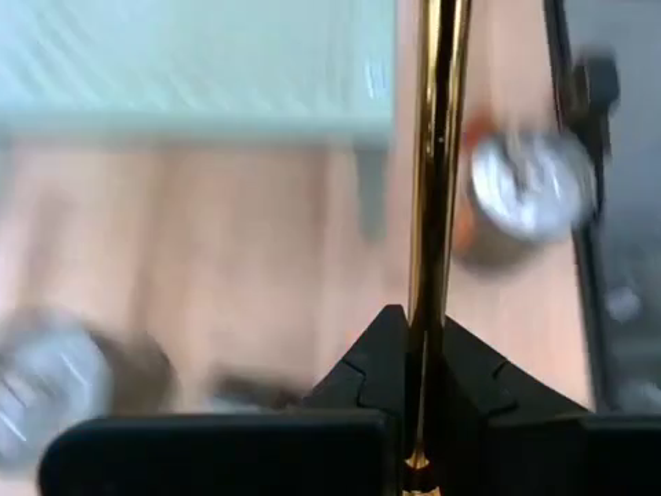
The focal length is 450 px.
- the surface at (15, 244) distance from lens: 35.3 centimeters
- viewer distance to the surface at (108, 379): 24.8 centimeters
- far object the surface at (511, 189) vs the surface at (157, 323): The surface at (157, 323)
